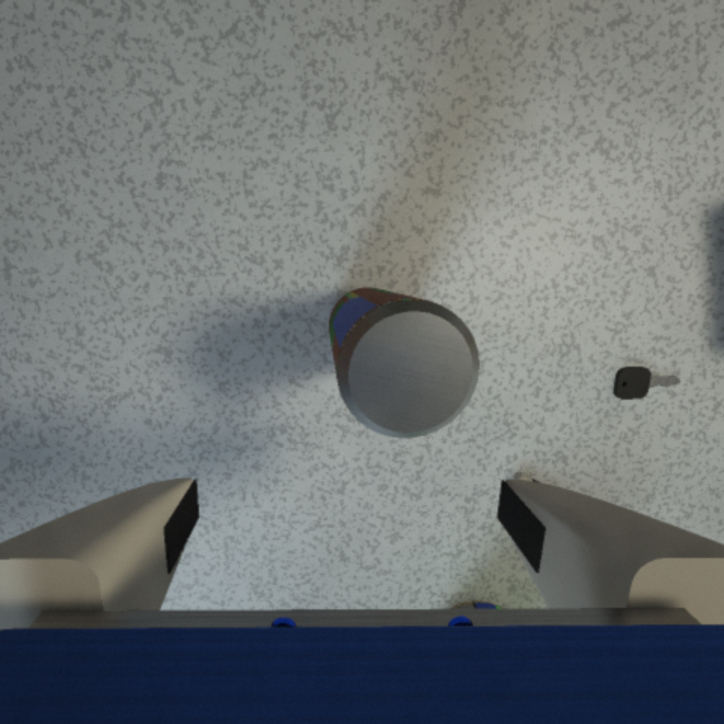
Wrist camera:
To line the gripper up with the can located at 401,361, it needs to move 19 mm right.
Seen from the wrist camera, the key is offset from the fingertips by 222 mm right.
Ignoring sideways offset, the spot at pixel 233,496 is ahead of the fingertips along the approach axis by 145 mm.
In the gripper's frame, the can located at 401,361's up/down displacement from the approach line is 47 mm up.
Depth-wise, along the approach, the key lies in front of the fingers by 145 mm.
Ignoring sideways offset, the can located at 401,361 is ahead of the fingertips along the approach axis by 12 mm.
